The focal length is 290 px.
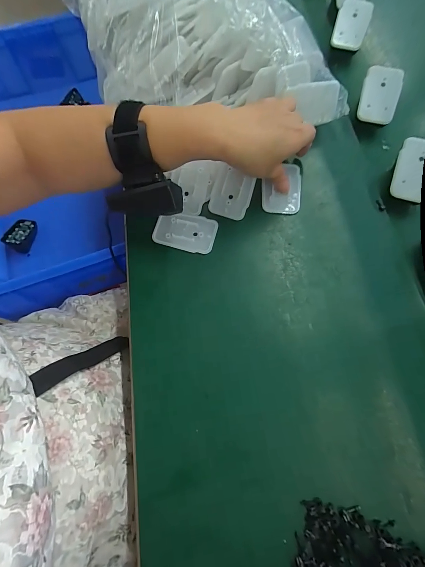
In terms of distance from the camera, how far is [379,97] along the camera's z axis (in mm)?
347

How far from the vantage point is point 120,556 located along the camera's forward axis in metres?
0.297

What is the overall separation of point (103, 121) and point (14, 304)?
365 mm

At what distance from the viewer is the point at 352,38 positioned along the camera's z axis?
1.264ft

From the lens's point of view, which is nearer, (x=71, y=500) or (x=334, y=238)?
(x=71, y=500)

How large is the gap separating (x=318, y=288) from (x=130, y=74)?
317mm

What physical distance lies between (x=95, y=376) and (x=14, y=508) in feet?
0.510

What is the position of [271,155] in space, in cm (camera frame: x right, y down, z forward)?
(5.4, -11.8, 26.7)

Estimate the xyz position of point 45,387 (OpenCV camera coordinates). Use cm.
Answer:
(-16.1, 10.1, 28.0)

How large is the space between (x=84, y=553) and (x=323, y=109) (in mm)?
506

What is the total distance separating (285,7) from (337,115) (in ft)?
0.415

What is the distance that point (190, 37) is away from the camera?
308 mm

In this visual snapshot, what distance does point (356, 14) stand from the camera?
0.379 m

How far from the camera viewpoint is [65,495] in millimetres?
251

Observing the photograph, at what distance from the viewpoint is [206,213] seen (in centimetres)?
33.7

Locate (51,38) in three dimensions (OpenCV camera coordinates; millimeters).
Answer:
(-355, -541, 640)

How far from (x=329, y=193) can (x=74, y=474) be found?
1.264 feet

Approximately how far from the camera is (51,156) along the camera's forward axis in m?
0.247

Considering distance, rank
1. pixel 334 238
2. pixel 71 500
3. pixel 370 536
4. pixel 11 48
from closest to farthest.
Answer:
pixel 370 536
pixel 71 500
pixel 334 238
pixel 11 48

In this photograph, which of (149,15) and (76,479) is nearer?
(76,479)

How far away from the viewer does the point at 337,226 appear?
32.1 centimetres

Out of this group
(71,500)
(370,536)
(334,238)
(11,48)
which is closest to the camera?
(370,536)
